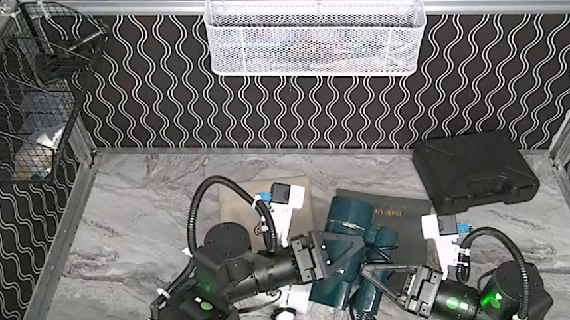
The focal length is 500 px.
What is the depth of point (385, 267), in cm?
67.9
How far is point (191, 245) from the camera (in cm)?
59.6
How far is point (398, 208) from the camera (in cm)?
110.1
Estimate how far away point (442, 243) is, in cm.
68.0
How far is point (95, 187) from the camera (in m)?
1.16
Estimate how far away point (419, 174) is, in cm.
117.3
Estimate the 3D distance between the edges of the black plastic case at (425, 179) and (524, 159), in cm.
24.1
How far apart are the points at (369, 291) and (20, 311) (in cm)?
72.7
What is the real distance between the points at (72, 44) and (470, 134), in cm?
91.0
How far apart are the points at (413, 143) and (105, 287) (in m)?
0.79
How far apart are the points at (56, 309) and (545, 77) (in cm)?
114.2
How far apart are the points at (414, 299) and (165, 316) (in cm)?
31.4
